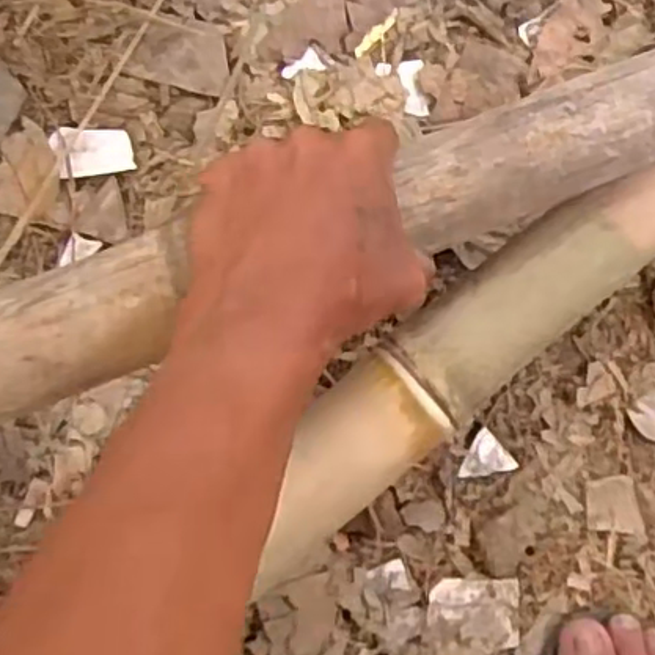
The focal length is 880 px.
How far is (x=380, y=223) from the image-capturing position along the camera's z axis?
0.404 meters

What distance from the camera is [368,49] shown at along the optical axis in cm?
54.6

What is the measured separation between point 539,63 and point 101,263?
0.316 metres

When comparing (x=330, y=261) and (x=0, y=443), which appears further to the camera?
(x=0, y=443)

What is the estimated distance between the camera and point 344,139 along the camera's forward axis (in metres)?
0.407

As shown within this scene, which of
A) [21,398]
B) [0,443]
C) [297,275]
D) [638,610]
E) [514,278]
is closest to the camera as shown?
[297,275]

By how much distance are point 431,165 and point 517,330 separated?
0.336 feet

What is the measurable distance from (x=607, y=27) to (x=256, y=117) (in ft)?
0.783

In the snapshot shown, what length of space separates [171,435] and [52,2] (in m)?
0.354

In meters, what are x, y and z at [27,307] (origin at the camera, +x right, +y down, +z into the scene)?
(-0.137, -0.011, 0.410)

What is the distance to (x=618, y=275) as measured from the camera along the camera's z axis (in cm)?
47.8

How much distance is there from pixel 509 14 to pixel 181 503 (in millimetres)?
411

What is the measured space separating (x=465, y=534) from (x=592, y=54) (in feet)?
1.034

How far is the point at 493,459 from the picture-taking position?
0.566 meters

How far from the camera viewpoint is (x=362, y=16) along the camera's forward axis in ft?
1.774

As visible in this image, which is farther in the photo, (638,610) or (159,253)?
(638,610)

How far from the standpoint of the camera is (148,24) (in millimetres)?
528

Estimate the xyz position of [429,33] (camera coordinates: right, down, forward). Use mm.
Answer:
(66, -191, 548)

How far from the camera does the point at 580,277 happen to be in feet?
1.552

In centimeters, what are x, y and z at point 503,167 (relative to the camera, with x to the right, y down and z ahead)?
(8.8, -8.0, 43.0)

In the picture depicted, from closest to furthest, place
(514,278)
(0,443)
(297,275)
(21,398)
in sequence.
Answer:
(297,275) → (21,398) → (514,278) → (0,443)

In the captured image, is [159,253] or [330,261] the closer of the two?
[330,261]

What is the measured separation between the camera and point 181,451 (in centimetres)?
29.5
